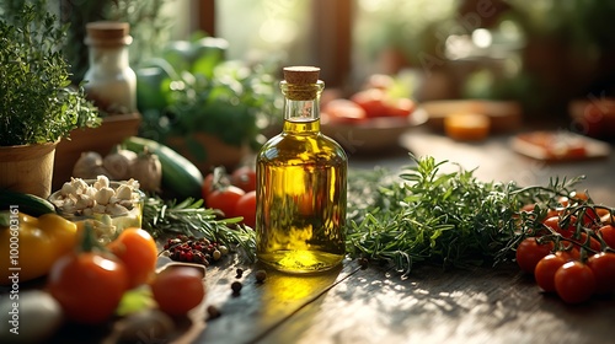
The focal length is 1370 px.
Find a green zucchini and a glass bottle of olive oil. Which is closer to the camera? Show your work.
Green zucchini: pixel (171, 167), depth ~ 162.9 cm
Glass bottle of olive oil: pixel (300, 184), depth ~ 138.5 cm
Compare the depths: 138.5 < 162.9
Closer to the camera: glass bottle of olive oil
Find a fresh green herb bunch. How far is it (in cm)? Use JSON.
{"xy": [440, 215], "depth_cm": 144.1}
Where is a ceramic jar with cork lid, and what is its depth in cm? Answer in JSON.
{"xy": [110, 68], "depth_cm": 163.5}
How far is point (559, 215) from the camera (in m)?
1.410
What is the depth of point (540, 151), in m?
1.958
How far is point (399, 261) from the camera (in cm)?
140.3
